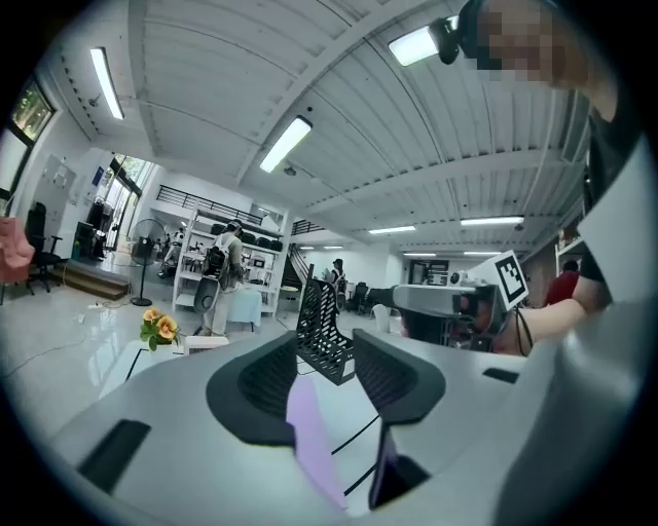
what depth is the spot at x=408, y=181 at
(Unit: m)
approx. 2.1 m
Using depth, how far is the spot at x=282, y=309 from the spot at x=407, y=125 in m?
approx. 4.3 m
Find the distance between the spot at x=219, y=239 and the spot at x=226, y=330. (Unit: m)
approx. 1.4 m
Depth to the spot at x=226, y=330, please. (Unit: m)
approx. 2.0 m
